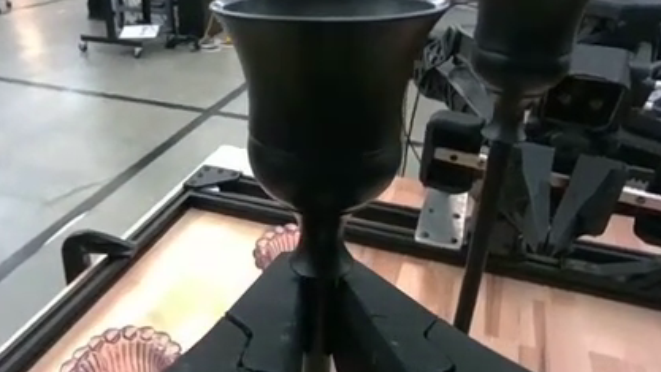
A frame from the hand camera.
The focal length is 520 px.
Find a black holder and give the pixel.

column 330, row 102

